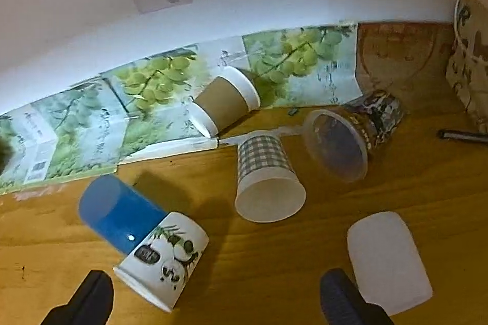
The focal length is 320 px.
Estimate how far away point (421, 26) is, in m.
0.33
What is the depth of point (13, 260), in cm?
41.1
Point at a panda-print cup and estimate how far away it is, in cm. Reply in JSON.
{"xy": [156, 270], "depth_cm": 27.9}
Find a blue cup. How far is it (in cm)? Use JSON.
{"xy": [116, 211], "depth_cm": 34.2}
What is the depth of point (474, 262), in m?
0.25
